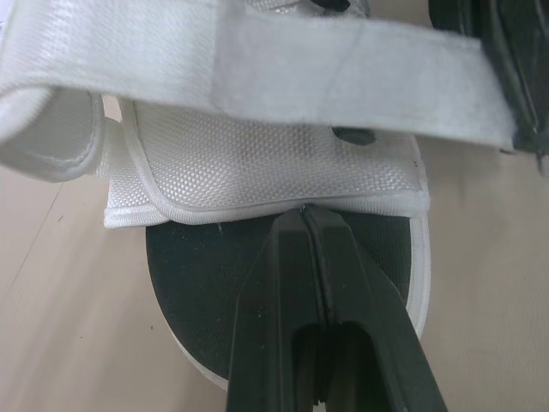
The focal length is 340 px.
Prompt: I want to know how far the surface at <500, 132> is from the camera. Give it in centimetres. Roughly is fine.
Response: about 6cm

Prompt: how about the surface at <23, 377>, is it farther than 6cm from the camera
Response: yes

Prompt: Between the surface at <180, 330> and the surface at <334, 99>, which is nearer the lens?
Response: the surface at <334, 99>

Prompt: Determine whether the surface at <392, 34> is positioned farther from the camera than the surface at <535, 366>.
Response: no

